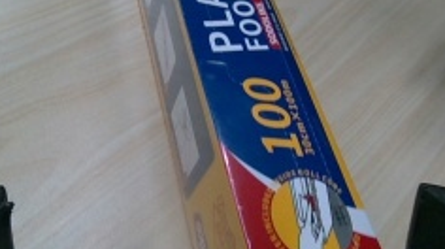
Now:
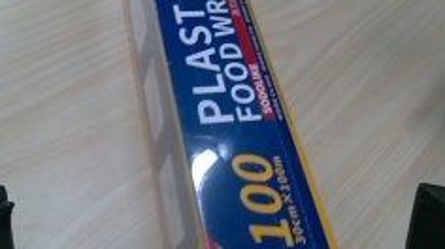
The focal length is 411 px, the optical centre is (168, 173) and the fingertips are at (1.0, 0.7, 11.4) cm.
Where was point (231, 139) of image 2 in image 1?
[241, 65]
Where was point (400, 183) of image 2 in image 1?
[400, 132]
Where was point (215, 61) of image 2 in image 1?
out of view
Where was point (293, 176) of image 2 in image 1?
[300, 97]
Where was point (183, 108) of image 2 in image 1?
[195, 38]
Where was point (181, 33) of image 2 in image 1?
out of view
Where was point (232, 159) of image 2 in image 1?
[243, 81]
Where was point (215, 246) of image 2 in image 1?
[231, 154]
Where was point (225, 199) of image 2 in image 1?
[238, 115]
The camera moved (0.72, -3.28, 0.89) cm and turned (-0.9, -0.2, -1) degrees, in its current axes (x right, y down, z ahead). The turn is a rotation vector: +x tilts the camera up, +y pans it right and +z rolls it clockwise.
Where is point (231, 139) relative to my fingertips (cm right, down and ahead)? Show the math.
Match in image 1: (241, 65)
Lens distortion: small
Without the rotation = (241, 65) rotated by (0.9, 0.2, 1) degrees = (245, 59)
Shift in y = 59 - 139 = -80 px
Pixels from centre = 59 - 173 = -114 px
Depth = (focal length * move down - pixels from centre * move ahead) / shift = (411 * (-3.28) - (-114) * 0.89) / (-80) = (-1348.08 - (-101.46)) / (-80) = -1246.62 / (-80) = 15.6 cm
Right of the camera = (x - centre x) * depth / focal length = (231 - 168) * 15.6 / 411 = 2.4 cm
Down from the camera = (y - centre y) * depth / focal length = (139 - 173) * 15.6 / 411 = -1.3 cm
Offset = (right, down, depth) - fingertips = (2.4, -1.3, 15.6) - (1.0, 0.7, 11.4) = (1.4, -2.0, 4.2) cm
Would the fingertips close on that exact spot? no
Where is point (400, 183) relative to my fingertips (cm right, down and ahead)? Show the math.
Match in image 1: (400, 132)
Lens distortion: small
Without the rotation = (400, 132) rotated by (0.9, 0.2, 1) degrees = (403, 129)
Shift in y = 129 - 183 = -54 px
Pixels from centre = 129 - 173 = -44 px
Depth = (focal length * move down - pixels from centre * move ahead) / shift = (411 * (-3.28) - (-44) * 0.89) / (-54) = (-1348.08 - (-39.16)) / (-54) = -1308.92 / (-54) = 24.2 cm
Right of the camera ≈ 13.8 cm
Down from the camera ≈ 0.6 cm
Offset = (right, down, depth) - fingertips = (13.8, 0.6, 24.2) - (1.0, 0.7, 11.4) = (12.8, -0.1, 12.8) cm
Would the fingertips close on that exact spot? no
